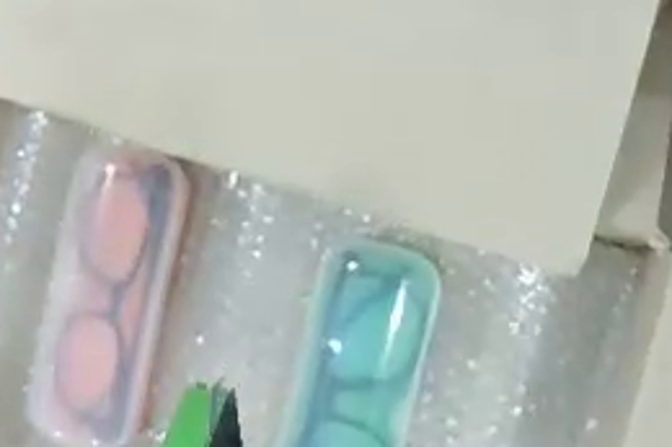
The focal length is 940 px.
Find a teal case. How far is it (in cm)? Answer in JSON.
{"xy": [381, 288], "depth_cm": 44.0}
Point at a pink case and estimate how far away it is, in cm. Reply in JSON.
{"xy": [130, 192], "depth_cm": 48.9}
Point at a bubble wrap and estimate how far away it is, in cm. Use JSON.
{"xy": [531, 344], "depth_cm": 46.7}
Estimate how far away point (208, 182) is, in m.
0.487
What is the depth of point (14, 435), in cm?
48.1
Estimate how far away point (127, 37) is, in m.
0.423
